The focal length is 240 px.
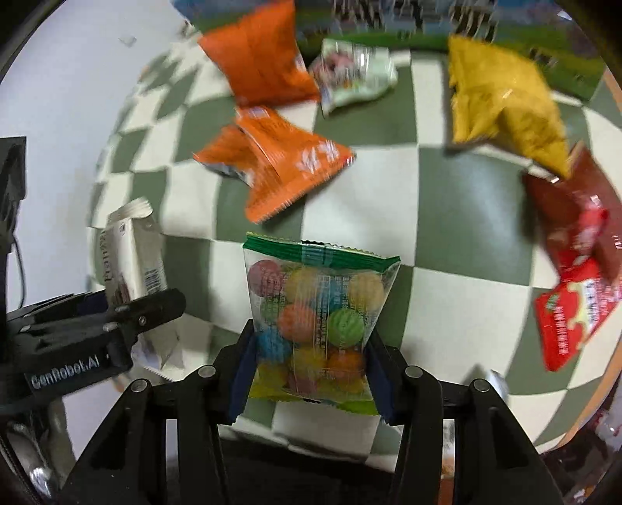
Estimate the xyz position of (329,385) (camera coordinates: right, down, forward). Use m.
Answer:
(0.009, 0.055, 0.098)

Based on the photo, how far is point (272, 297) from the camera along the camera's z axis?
0.312 ft

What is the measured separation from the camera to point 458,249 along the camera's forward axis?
11.0cm

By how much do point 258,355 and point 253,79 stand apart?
0.631ft

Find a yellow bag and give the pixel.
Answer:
[505,96]

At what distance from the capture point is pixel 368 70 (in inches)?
4.71

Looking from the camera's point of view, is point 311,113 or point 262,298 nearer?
point 262,298

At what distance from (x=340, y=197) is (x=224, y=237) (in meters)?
0.09

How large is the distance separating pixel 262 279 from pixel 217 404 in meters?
0.05

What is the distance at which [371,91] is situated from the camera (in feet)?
0.41

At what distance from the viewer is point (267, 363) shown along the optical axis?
0.332 feet

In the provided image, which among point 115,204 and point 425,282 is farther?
point 115,204

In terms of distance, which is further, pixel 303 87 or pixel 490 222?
pixel 303 87

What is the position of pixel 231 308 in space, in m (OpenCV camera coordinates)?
(-0.052, 0.031, 0.155)

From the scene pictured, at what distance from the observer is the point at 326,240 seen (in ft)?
0.45

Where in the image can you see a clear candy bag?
[314, 310]

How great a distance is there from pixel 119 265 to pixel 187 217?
7.7cm

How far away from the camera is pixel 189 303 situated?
16.6 centimetres

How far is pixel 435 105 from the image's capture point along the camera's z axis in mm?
118
